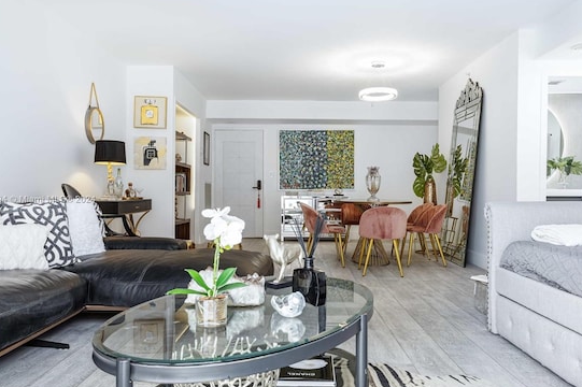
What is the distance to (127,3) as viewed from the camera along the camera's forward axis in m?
3.70

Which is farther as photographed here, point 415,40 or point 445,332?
point 415,40

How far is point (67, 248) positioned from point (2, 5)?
6.50ft

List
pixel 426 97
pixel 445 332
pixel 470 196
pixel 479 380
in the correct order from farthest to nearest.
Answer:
pixel 426 97, pixel 470 196, pixel 445 332, pixel 479 380

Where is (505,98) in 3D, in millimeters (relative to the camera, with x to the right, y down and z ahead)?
(2263, -1005, 4413)

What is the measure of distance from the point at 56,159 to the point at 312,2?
271 centimetres

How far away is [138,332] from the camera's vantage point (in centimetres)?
126

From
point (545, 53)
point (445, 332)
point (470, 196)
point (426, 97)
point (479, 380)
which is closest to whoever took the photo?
point (479, 380)

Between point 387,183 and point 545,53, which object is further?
point 387,183

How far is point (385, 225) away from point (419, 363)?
2.45m

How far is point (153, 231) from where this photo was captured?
5.56m

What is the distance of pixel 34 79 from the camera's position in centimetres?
359

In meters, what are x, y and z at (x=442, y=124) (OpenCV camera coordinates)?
(2.22, -1.02, 6.14)

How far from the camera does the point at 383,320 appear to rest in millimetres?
2792

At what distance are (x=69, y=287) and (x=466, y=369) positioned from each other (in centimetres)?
206

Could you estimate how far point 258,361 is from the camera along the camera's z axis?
3.52 feet

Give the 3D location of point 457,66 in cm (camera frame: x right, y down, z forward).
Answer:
(213, -163, 536)

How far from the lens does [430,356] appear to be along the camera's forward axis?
2158mm

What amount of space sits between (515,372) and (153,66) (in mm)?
5168

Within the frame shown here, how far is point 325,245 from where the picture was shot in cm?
720

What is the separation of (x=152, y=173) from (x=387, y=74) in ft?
11.2

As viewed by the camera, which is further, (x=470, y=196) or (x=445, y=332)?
(x=470, y=196)

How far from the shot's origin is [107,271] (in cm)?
254
